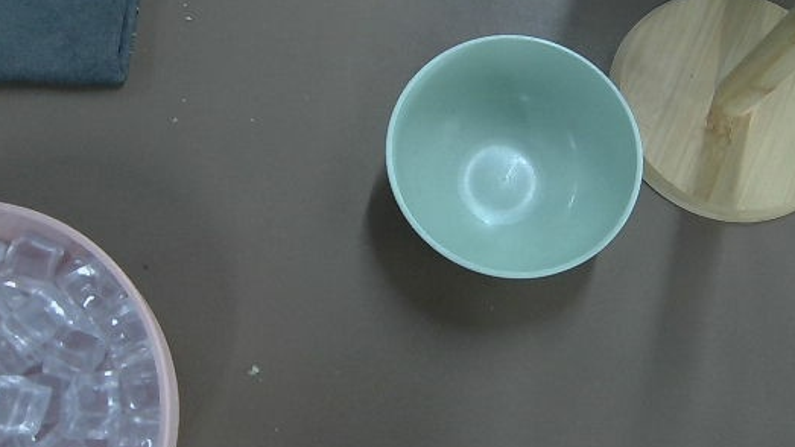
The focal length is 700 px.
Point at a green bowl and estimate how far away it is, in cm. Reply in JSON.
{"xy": [514, 143], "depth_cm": 41.7}
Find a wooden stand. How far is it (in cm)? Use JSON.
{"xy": [730, 79], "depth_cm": 40.7}
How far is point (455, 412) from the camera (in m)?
0.381
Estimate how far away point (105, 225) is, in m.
0.404
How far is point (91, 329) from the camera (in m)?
0.320
